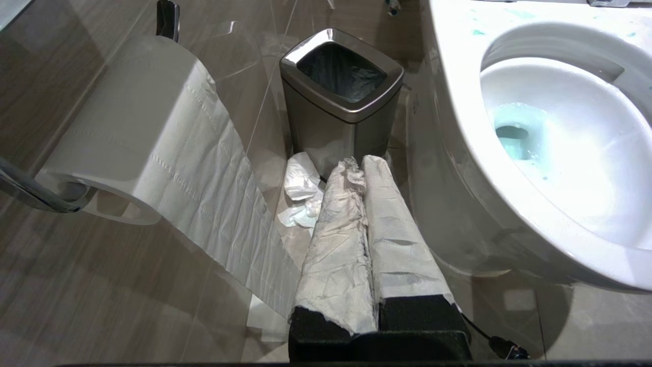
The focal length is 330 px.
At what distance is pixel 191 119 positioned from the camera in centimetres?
21.2

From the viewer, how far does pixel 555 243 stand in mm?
347

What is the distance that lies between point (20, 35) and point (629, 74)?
0.74 m

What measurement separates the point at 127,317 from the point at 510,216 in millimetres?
417

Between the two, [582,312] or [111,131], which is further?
[582,312]

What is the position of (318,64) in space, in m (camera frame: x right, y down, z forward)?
(-0.022, -0.267, 0.724)

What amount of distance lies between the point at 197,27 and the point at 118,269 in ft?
0.89

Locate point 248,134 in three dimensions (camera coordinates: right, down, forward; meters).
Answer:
(-0.141, -0.093, 0.587)

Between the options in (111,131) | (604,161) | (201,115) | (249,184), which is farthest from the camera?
(604,161)

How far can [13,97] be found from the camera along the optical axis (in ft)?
0.63

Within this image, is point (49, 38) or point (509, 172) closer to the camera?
point (49, 38)

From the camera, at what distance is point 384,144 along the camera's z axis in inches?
30.72

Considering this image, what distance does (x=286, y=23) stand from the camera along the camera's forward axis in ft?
2.46

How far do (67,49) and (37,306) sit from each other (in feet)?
0.57

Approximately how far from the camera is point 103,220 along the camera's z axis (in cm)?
27.2

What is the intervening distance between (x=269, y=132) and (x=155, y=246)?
0.41 meters

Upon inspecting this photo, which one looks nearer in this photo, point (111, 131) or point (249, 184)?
point (111, 131)

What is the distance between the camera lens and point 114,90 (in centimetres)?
18.4

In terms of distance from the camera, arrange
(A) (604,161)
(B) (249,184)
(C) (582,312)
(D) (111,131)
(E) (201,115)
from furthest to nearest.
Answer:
(C) (582,312) → (A) (604,161) → (B) (249,184) → (E) (201,115) → (D) (111,131)

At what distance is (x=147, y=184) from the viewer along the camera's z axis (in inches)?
6.90

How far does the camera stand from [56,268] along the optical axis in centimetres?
23.3

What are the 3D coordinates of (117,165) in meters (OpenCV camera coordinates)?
(-0.107, -0.011, 0.167)

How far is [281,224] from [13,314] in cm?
61.4
